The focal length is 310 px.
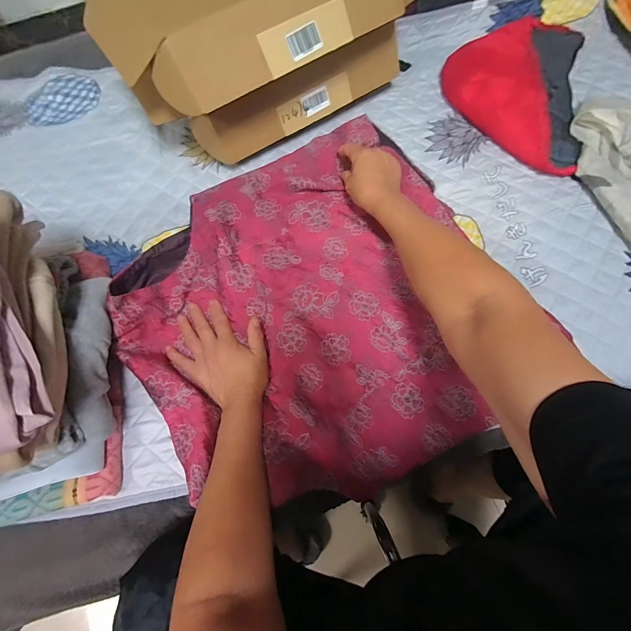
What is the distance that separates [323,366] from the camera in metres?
0.439

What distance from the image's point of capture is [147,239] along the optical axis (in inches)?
20.53

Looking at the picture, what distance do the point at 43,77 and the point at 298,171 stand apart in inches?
23.75

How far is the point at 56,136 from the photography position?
0.604 m

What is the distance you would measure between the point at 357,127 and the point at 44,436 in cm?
64.0

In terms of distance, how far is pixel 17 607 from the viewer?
43.0 cm

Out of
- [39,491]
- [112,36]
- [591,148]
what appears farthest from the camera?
[591,148]

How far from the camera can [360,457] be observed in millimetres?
415

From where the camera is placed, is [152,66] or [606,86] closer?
[152,66]

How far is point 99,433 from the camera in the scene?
37.5 centimetres

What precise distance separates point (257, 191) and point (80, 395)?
39.2 centimetres

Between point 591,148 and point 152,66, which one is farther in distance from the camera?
point 591,148

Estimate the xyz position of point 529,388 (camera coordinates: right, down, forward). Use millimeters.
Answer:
(164, 56, 234)

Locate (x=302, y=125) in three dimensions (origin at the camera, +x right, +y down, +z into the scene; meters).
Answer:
(-0.023, -0.341, 0.549)

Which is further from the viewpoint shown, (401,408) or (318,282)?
(318,282)

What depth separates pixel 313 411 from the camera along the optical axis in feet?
1.379

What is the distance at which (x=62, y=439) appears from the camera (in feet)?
1.112

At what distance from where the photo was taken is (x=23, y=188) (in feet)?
1.848

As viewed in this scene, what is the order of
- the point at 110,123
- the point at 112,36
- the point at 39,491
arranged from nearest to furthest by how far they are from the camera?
the point at 39,491 → the point at 112,36 → the point at 110,123

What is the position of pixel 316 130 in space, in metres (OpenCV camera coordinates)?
(0.001, -0.349, 0.577)

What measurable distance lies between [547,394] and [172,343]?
0.466 meters

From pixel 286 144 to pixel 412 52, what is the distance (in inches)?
14.44
